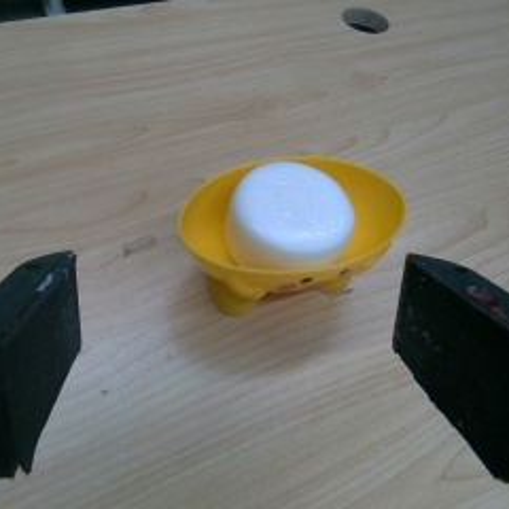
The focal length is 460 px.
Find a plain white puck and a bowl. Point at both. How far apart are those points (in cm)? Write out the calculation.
Plain white puck: at (291, 213), depth ≈ 23.0 cm
Bowl: at (378, 200), depth ≈ 26.0 cm
Gap in the image plane ≈ 5.7 cm
Depth gap = 26.0 − 23.0 = 3.0 cm
Straight-line distance = √(gap in the image plane² + depth gap²) = √(5.7² + 3.0²) = 6.4 cm
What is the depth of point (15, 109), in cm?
34.8
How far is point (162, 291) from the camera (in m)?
0.27
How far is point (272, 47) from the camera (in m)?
0.43
